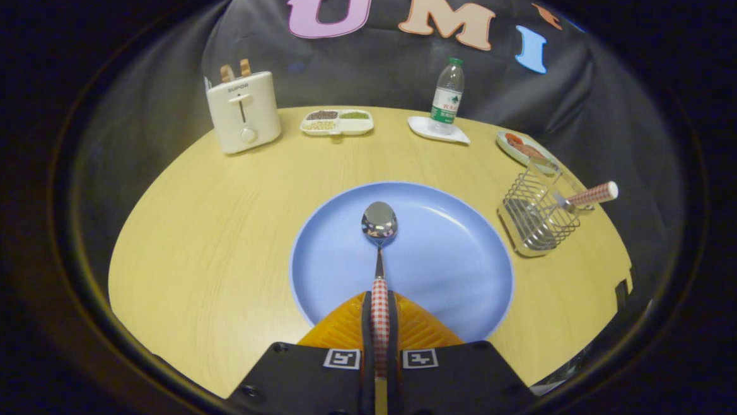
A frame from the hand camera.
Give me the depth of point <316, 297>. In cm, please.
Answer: 15.3 centimeters.
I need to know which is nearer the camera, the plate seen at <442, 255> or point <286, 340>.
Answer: Point <286, 340>.
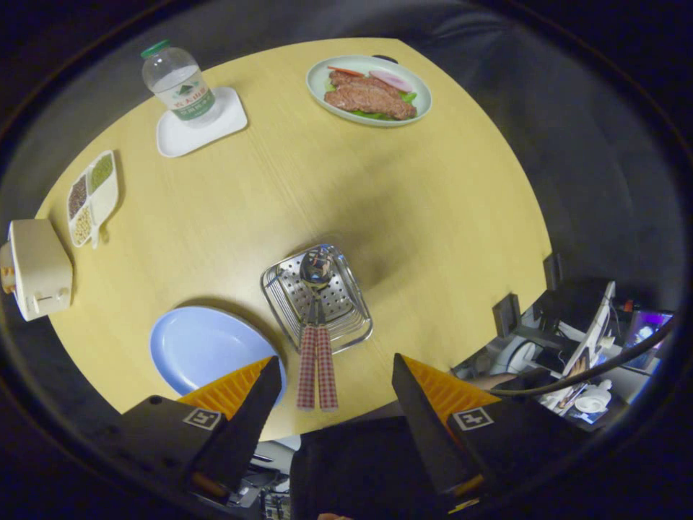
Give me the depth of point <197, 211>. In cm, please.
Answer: 26.3 centimeters.
